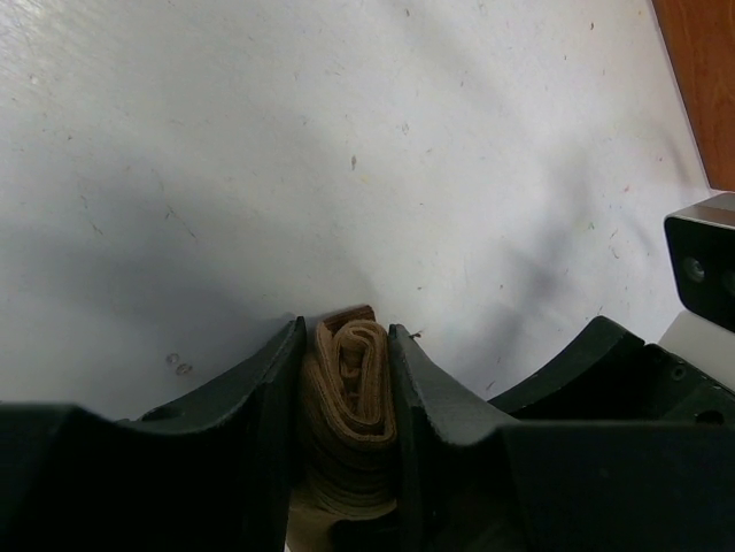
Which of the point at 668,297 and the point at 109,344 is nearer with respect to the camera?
the point at 109,344

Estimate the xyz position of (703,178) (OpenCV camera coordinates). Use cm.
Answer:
(25.4, -7.5, 33.5)

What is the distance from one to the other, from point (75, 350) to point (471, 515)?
119 millimetres

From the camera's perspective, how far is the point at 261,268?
14.1 cm

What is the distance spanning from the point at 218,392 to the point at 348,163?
88 mm

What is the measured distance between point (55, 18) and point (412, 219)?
11.9 cm

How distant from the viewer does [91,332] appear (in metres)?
0.117

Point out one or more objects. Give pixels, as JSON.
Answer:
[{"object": "roll", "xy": [348, 397]}]

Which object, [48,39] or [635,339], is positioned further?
[635,339]

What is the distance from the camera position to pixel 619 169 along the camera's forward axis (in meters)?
0.256

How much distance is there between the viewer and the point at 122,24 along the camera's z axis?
4.01 inches

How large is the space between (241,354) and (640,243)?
277 mm

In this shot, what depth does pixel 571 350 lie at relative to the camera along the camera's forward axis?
17.7 cm

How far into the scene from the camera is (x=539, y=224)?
0.734 ft

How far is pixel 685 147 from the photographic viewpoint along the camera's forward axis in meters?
0.300

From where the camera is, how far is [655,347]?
16.0cm

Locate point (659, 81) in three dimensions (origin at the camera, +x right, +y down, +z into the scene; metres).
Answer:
(0.168, -0.113, 0.254)
